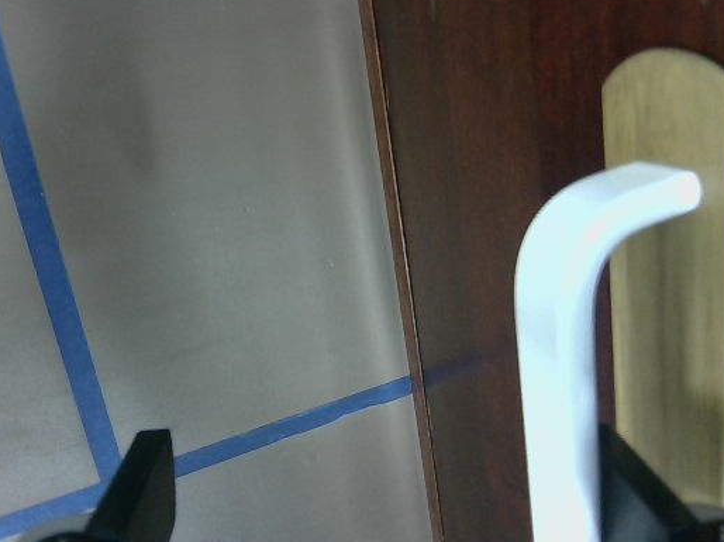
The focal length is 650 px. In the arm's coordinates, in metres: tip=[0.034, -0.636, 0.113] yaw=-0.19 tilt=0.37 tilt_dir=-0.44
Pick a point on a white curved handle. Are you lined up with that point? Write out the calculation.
White curved handle: at (592, 214)
Spot straight below the gripper: (249, 294)
Gap right in the image ≈ 0.022 m
Gap up in the image ≈ 0.063 m
Image right, in the arm's axes = (cos(yaw), sin(yaw)) = (cos(-0.19), sin(-0.19)) = (0.982, -0.189)
Image up, in the arm's axes = (-sin(yaw), cos(yaw)) = (0.189, 0.982)
Move = gap right × image right + gap up × image up = 0.022 × (0.982, -0.189) + 0.063 × (0.189, 0.982) = (0.034, 0.058) m
Goal = tip + move = (0.034, -0.636) + (0.034, 0.058) = (0.068, -0.578) m
Length of the move = √(0.034² + 0.058²) = 0.067 m
Lined up (within 0.02 m)? 0.067 ≥ 0.02, so no
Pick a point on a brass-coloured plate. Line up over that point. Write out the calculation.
Brass-coloured plate: at (676, 111)
Spot straight below the gripper: (249, 294)
Gap right in the image ≈ 0.042 m
Gap up in the image ≈ 0.080 m
Image right, in the arm's axes = (cos(yaw), sin(yaw)) = (cos(-0.19), sin(-0.19)) = (0.982, -0.189)
Image up, in the arm's axes = (-sin(yaw), cos(yaw)) = (0.189, 0.982)
Move = gap right × image right + gap up × image up = 0.042 × (0.982, -0.189) + 0.080 × (0.189, 0.982) = (0.056, 0.071) m
Goal = tip + move = (0.034, -0.636) + (0.056, 0.071) = (0.090, -0.565) m
Length of the move = √(0.056² + 0.071²) = 0.090 m
Lined up to begin with (within 0.02 m)? 0.090 ≥ 0.02, so no
